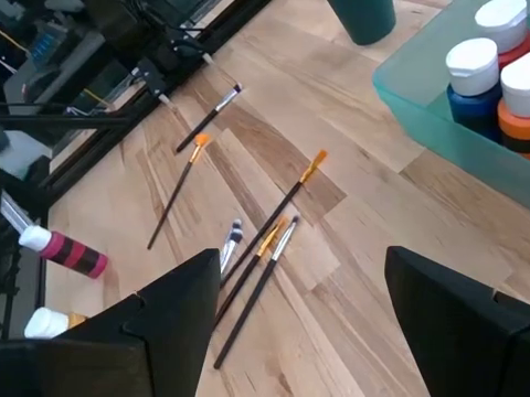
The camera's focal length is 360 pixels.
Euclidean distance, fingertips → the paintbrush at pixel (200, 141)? 43 centimetres
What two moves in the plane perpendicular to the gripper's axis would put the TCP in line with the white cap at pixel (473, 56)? right 10 centimetres, then up 6 centimetres
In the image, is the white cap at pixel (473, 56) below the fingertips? no
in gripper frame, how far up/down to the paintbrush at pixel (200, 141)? down 5 centimetres
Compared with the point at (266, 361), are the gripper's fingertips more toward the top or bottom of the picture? top
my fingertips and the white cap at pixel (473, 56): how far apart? 17 centimetres
